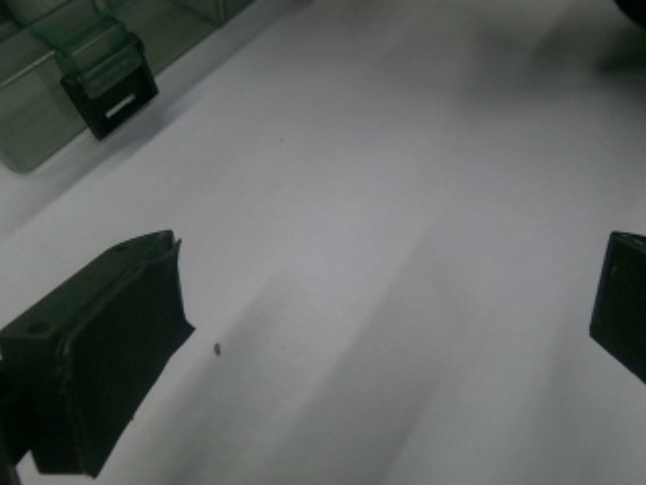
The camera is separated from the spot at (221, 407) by 5 in.
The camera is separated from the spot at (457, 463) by 4 in.
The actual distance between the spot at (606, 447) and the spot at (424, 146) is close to 4 in.
